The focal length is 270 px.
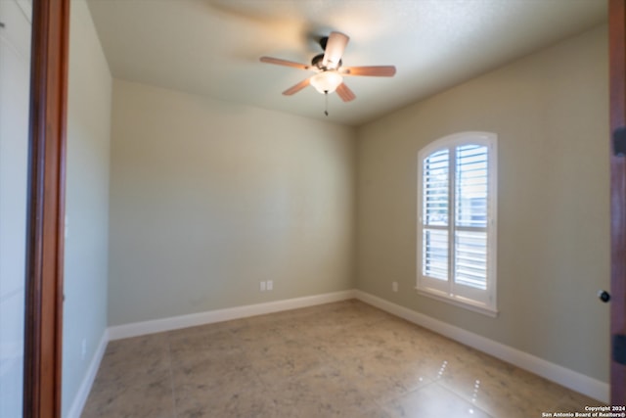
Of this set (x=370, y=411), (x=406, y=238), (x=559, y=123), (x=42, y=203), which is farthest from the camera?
(x=406, y=238)

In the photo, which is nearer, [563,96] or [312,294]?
[563,96]

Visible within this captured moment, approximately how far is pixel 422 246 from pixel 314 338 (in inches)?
66.9

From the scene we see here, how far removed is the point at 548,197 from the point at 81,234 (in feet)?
12.0

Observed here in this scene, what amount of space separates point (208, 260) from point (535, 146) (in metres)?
3.63

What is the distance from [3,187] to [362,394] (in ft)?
7.70

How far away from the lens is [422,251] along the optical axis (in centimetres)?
338

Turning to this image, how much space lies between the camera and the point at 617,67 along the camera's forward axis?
80cm

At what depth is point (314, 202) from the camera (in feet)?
13.9

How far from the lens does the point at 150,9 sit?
195cm

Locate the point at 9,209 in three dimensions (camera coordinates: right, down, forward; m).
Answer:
(-0.98, 0.00, 0.87)

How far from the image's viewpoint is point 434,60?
254 centimetres

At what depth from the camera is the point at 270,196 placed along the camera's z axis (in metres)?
3.85

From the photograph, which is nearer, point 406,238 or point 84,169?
point 84,169

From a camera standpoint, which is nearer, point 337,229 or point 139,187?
point 139,187

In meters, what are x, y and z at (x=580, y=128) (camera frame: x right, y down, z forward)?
(2.09, -0.63, 2.12)

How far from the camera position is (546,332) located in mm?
2293

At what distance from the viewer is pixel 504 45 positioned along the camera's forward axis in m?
2.28

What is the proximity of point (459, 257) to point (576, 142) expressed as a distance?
1.42 m

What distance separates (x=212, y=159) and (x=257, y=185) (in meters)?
0.67

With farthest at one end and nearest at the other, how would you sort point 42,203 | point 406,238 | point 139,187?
point 406,238 > point 139,187 > point 42,203

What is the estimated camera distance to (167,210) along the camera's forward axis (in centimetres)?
320

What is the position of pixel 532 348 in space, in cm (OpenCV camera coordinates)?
(192, 122, 237)
